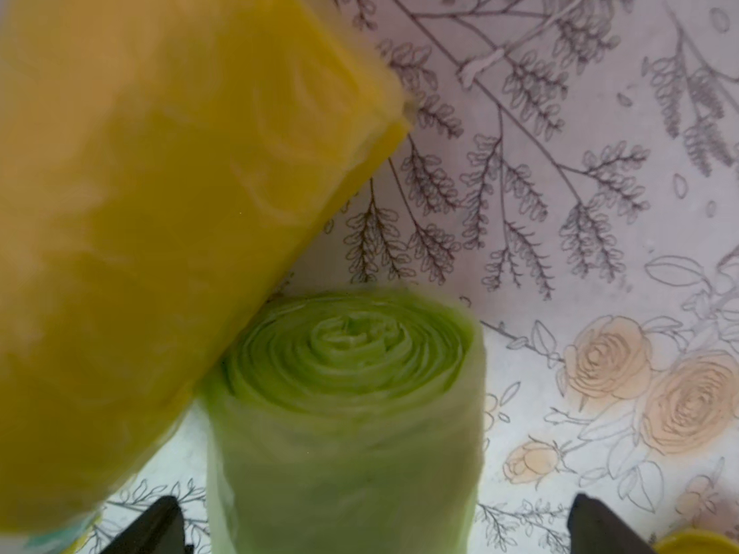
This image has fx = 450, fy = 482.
Range to pixel x=611, y=310? Use a full sentence. -> Looking through the camera, pixel x=611, y=310 is about 0.124 metres away.
Would pixel x=654, y=385 be farther from the viewpoint than pixel x=687, y=520? Reply YES or NO. -> NO
Which one is closer up, pixel x=650, y=527 or pixel x=505, y=356? Use a full sentence. -> Looking at pixel x=650, y=527 and pixel x=505, y=356, the camera sits closer to pixel x=505, y=356.
Which is nearer to the camera, would you say: pixel x=589, y=481 or pixel x=588, y=306? Use a full sentence. -> Comparing how far pixel x=589, y=481 and pixel x=588, y=306 are from the camera, the nearer is pixel x=588, y=306.
Estimate how far pixel x=588, y=306 lies from pixel x=687, y=520 in the physical scene. Use a full sentence. -> Measured point to point, pixel x=687, y=520 and pixel x=588, y=306 are 0.103 metres apart.
